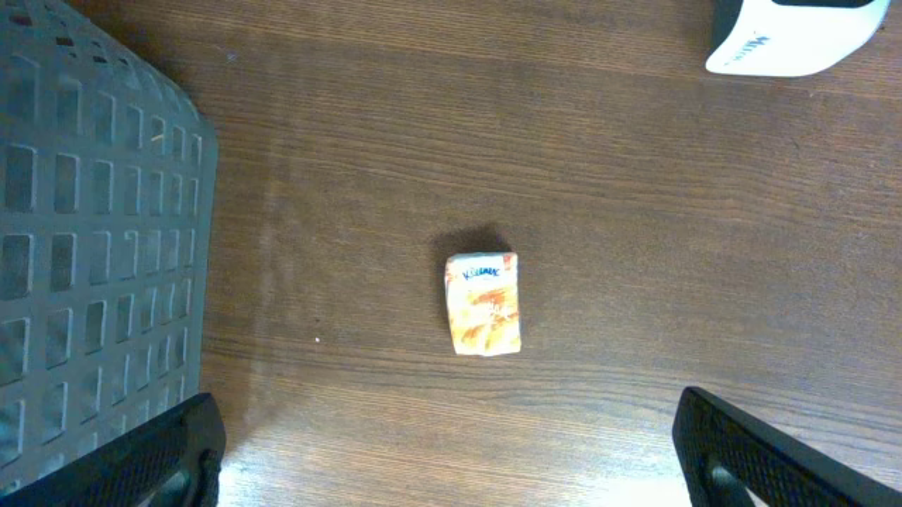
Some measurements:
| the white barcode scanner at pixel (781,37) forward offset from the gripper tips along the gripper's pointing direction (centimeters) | 26.6 |
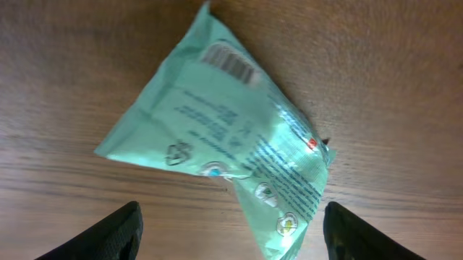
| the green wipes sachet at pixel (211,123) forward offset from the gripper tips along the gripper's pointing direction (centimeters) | 2.3 |
